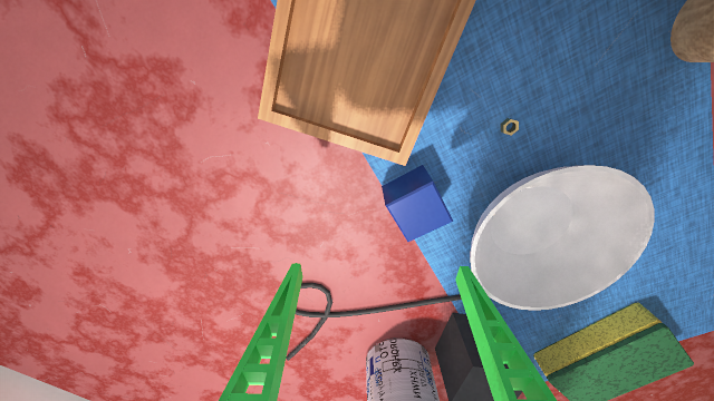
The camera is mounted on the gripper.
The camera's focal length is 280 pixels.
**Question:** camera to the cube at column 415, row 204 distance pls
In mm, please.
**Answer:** 180 millimetres

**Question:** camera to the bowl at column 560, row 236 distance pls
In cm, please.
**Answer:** 22.5 centimetres

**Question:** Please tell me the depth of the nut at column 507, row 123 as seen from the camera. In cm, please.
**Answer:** 18.5 centimetres

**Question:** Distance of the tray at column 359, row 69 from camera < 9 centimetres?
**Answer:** nope

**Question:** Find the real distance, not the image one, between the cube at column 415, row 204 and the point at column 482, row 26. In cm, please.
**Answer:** 11.3 centimetres

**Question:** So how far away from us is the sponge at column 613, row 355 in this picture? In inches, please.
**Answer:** 9.9 inches

